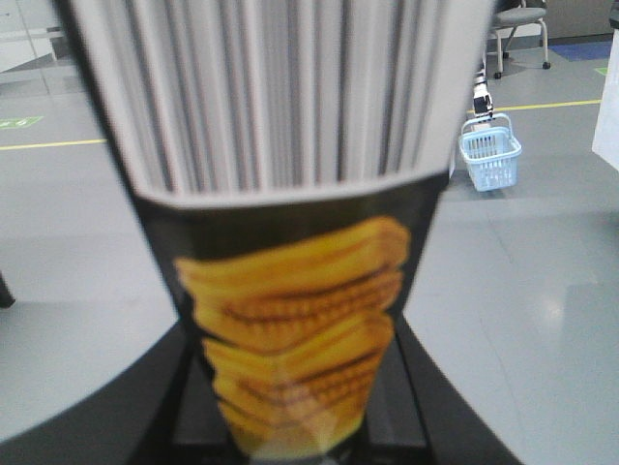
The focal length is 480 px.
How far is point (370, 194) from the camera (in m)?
0.061
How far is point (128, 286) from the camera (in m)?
1.807
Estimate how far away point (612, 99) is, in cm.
155.9
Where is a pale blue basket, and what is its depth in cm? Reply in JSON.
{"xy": [493, 167], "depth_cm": 204.5}
